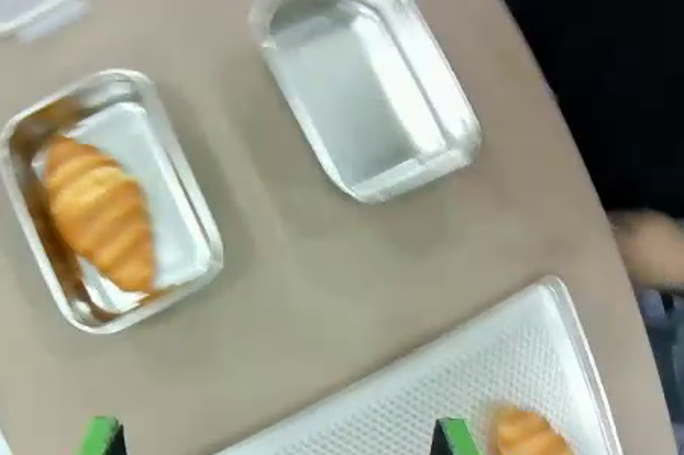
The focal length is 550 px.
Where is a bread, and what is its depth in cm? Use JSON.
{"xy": [99, 211], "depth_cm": 40.0}
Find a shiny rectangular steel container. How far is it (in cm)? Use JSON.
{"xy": [112, 112], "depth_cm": 43.9}
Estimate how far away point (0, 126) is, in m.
0.440
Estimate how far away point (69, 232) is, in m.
0.406
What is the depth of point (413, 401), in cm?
45.9
